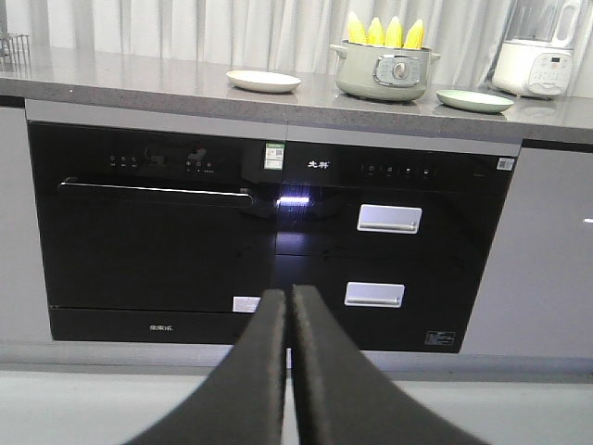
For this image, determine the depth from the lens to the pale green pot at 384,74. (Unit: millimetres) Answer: 1130 millimetres.
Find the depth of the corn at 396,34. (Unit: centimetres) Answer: 128 centimetres.
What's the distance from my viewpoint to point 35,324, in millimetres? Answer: 1246 millimetres.
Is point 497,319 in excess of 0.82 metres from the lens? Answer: Yes.
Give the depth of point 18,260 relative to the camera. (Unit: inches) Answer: 46 inches.
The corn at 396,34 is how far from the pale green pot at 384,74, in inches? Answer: 9 inches.
